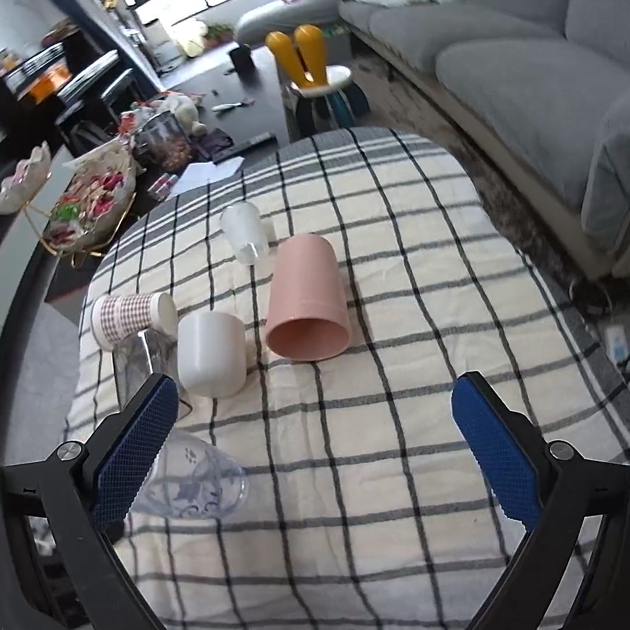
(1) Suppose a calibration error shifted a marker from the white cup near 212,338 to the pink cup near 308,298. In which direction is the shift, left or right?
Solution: Right
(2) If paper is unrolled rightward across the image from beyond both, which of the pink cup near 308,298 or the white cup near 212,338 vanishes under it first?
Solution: The white cup
